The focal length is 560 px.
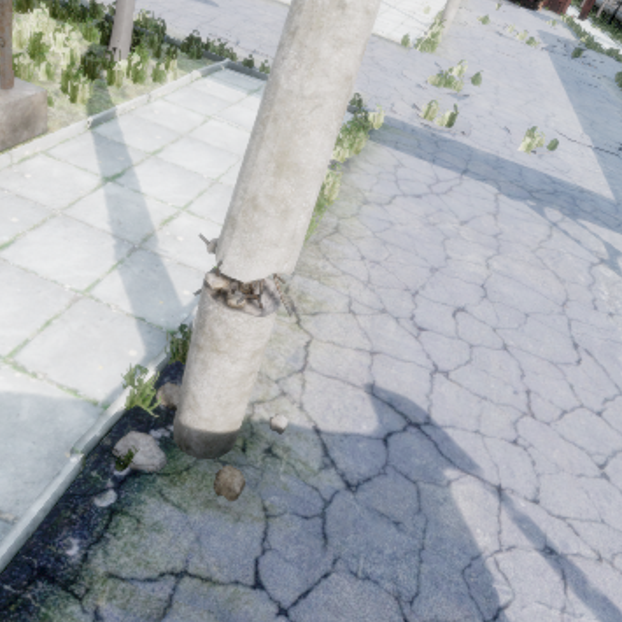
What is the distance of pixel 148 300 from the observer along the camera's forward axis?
536cm

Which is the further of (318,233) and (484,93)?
(484,93)

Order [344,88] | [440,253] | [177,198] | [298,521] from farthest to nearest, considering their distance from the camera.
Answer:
[440,253] → [177,198] → [298,521] → [344,88]

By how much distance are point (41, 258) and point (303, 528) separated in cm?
354

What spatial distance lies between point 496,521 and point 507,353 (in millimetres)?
2241

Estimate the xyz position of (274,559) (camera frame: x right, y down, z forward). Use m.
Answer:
(-0.25, 1.61, 3.84)

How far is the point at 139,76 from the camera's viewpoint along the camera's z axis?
9.41m

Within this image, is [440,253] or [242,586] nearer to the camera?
[242,586]

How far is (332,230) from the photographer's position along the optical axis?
24.2 feet

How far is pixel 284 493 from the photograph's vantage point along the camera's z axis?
4.23m

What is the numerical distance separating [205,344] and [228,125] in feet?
21.3

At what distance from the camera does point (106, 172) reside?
22.7ft

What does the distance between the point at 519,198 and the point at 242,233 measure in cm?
823

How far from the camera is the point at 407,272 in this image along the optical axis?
7.08m

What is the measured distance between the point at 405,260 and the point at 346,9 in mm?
4863

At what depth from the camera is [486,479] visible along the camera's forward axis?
4880 millimetres

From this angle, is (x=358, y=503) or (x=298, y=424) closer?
(x=358, y=503)

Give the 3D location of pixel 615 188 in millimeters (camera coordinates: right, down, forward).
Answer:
(6614, -2726, 12183)

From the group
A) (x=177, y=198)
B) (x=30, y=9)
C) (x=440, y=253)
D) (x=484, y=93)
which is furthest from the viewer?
(x=484, y=93)

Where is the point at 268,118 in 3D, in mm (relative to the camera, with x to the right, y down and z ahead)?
(-230, -1048, 2929)

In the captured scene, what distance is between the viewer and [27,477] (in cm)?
376

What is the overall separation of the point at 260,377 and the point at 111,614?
2.15 m

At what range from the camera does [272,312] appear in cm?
349
